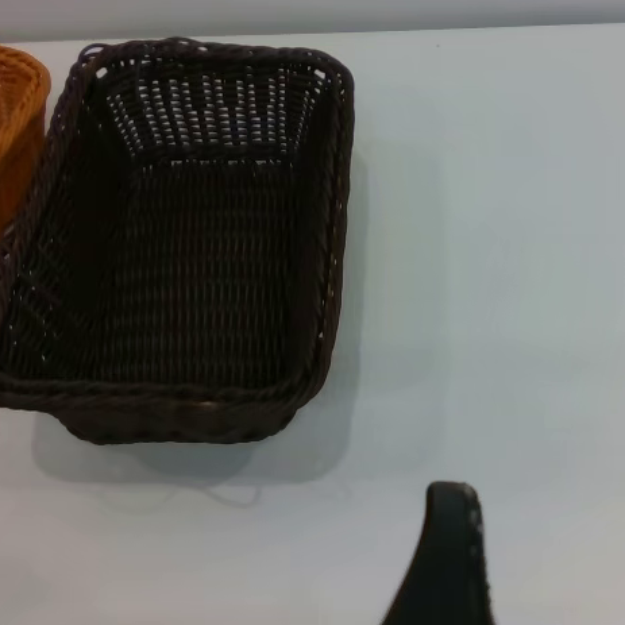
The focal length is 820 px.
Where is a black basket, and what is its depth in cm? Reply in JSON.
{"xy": [166, 242], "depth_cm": 63.1}
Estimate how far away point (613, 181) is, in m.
0.64
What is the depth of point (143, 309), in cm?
59.5
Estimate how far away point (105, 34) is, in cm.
78.9
